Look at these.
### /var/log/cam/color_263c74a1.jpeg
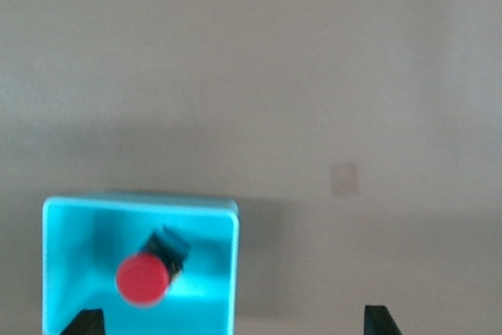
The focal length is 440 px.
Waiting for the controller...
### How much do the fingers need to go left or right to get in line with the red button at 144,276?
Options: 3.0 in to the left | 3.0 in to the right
3.0 in to the left

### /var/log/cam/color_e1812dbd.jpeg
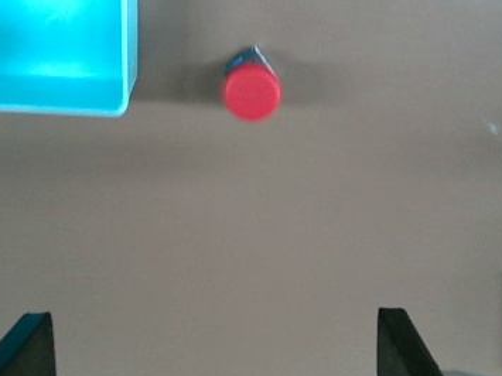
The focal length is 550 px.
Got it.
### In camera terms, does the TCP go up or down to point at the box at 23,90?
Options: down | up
up

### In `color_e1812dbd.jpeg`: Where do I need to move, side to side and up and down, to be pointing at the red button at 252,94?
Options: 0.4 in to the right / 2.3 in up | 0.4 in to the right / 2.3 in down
0.4 in to the right / 2.3 in up

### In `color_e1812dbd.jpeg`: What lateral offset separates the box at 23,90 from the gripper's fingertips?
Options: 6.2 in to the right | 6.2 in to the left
6.2 in to the left

